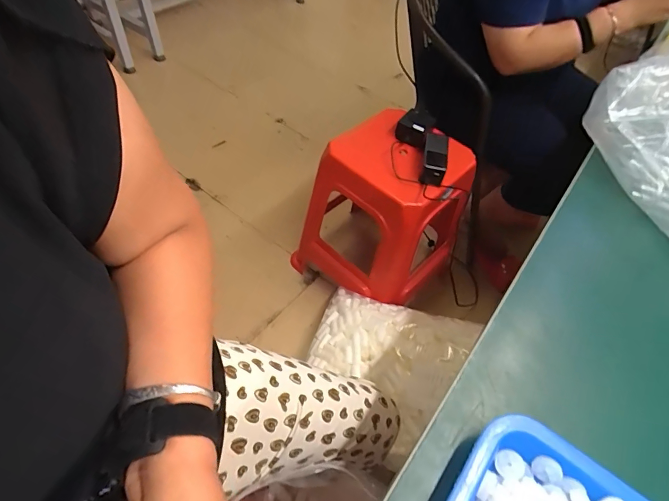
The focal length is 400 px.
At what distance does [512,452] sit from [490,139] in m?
1.127

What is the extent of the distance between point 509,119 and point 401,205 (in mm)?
487

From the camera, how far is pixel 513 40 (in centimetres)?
92.4

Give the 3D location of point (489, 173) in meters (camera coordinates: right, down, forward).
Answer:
(0.528, -0.264, 1.372)

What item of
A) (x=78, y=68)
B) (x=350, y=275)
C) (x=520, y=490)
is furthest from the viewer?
(x=350, y=275)

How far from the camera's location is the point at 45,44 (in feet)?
0.601

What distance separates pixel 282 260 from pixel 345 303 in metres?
0.372

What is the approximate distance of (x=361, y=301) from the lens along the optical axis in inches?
42.22

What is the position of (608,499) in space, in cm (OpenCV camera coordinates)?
(19.8, 18.0, 29.0)

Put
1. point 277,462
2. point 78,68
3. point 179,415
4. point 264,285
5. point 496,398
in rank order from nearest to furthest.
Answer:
point 78,68
point 179,415
point 496,398
point 277,462
point 264,285

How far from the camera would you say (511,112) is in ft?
3.615

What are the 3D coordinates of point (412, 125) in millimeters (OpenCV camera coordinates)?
(200, -321, 1028)

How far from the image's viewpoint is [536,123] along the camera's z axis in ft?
3.546

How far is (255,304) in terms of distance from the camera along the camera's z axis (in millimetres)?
1285

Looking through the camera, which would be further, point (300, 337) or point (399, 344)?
point (300, 337)

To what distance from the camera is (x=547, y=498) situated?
0.957ft

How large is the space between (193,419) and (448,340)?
2.564 feet

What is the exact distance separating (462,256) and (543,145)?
18.70 inches

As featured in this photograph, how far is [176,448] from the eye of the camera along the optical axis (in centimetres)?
23.6

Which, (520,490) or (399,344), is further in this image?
(399,344)

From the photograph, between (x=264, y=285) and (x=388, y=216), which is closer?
(x=388, y=216)

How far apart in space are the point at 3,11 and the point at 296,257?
120.5 centimetres

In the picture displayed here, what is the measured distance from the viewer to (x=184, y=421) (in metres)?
0.251
